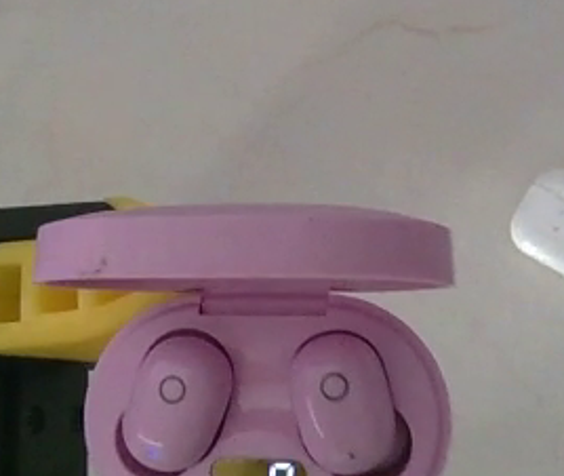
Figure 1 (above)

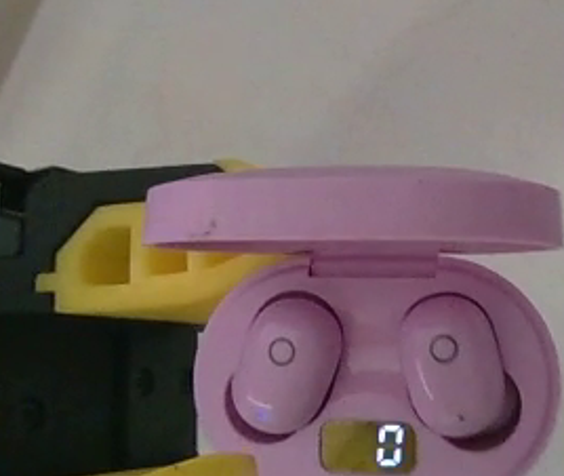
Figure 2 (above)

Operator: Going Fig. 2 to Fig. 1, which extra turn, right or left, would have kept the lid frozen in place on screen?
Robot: Left.
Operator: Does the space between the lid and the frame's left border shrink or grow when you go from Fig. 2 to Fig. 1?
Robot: Shrink.
